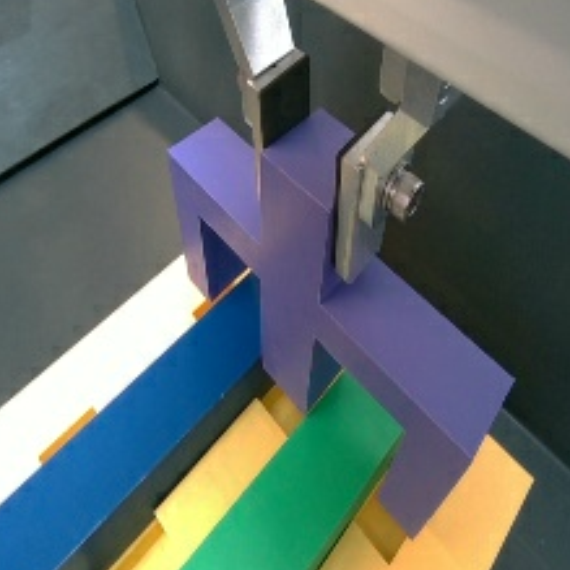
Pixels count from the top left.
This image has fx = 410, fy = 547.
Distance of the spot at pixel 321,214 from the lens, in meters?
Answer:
Somewhere near 0.126 m.
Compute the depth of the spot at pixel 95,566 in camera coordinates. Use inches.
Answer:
Estimated at 7.4 in.
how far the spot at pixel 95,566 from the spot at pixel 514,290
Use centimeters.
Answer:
About 26.8 cm apart.
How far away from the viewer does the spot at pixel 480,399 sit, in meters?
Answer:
That's 0.131 m.
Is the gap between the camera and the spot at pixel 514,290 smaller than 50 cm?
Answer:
Yes.
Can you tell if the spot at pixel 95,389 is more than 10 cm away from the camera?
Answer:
Yes.
